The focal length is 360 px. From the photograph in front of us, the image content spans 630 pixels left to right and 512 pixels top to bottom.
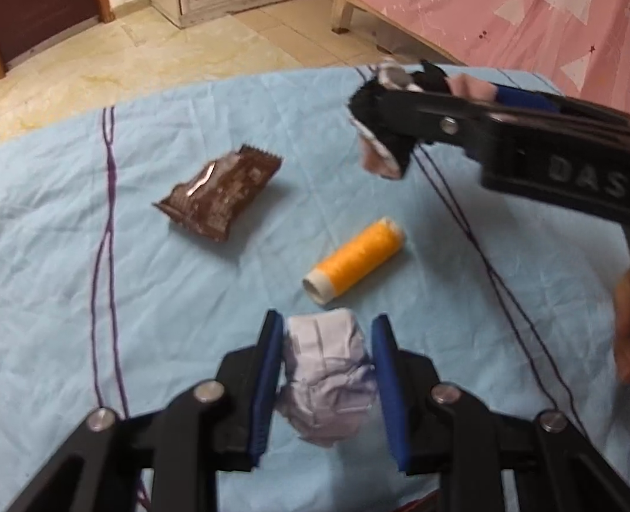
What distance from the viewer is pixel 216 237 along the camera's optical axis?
172 mm

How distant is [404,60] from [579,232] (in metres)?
1.688

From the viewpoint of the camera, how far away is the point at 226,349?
0.156 m

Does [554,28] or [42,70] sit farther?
[42,70]

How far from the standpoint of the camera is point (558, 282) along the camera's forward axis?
18.8 cm

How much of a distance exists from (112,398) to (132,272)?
0.065 meters

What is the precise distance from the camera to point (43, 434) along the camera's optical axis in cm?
11.9

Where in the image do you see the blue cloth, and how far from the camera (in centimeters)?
(45, 280), 15.9 centimeters

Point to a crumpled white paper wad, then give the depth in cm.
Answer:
(330, 384), 9.6 cm

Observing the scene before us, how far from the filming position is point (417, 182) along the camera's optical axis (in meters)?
0.215

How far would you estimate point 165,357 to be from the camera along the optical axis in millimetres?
150

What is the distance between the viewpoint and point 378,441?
0.138 meters

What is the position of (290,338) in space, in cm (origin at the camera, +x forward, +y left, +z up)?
(10.7, 0.7, -2.5)

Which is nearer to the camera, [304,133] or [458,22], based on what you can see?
[304,133]

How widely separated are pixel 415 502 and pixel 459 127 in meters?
0.147

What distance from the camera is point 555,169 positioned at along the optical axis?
0.074m

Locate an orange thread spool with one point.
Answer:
[356, 260]

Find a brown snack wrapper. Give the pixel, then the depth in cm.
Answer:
(217, 192), 17.7 cm

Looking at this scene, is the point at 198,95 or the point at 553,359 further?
the point at 198,95

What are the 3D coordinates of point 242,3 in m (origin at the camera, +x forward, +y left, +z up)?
(1.739, 0.447, 1.486)

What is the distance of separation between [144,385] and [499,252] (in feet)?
0.664
